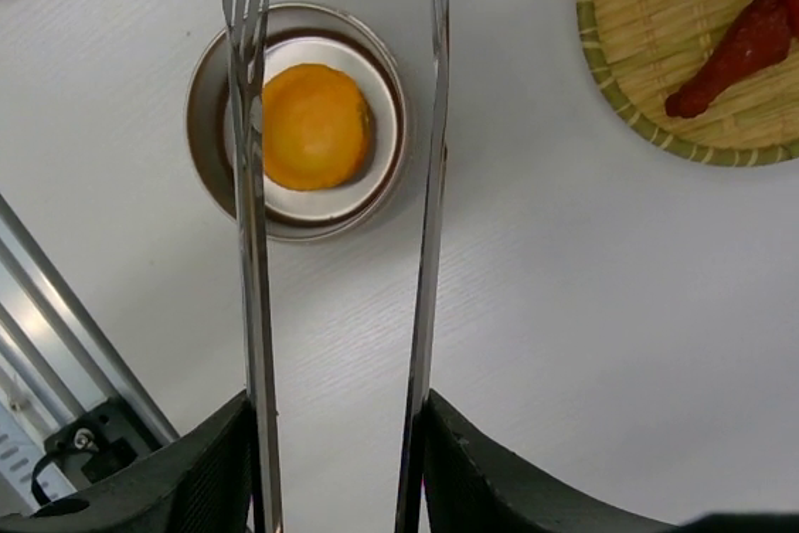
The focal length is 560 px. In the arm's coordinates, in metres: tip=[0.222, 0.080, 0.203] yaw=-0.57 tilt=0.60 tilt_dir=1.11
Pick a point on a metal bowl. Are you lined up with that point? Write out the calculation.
Metal bowl: at (308, 33)
Going straight down, the gripper lands at: (363, 271)
Error right in the picture ≈ -0.030 m
Error up in the picture ≈ 0.127 m
Picture right, in the arm's axes = (cos(yaw), sin(yaw)) = (cos(-0.57), sin(-0.57)) = (0.842, -0.540)
Picture up, in the arm's axes = (-sin(yaw), cos(yaw)) = (0.540, 0.842)
Move = error right × picture right + error up × picture up = -0.030 × (0.842, -0.540) + 0.127 × (0.540, 0.842) = (0.043, 0.123) m
Goal = tip + move = (0.222, 0.080) + (0.043, 0.123) = (0.265, 0.203) m
Distance to move = √(0.043² + 0.123²) = 0.130 m
Lined up (within 0.02 m)? 0.130 ≥ 0.02, so no
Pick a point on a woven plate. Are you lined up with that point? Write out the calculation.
Woven plate: at (650, 33)
Going straight down, the gripper lands at: (363, 271)
Error right in the picture ≈ 0.142 m
Error up in the picture ≈ 0.127 m
Picture right, in the arm's axes = (cos(yaw), sin(yaw)) = (cos(-0.57), sin(-0.57)) = (0.842, -0.540)
Picture up, in the arm's axes = (-sin(yaw), cos(yaw)) = (0.540, 0.842)
Move = error right × picture right + error up × picture up = 0.142 × (0.842, -0.540) + 0.127 × (0.540, 0.842) = (0.188, 0.030) m
Goal = tip + move = (0.222, 0.080) + (0.188, 0.030) = (0.410, 0.110) m
Distance to move = √(0.188² + 0.030²) = 0.190 m
Lined up (within 0.02 m)? 0.190 ≥ 0.02, so no
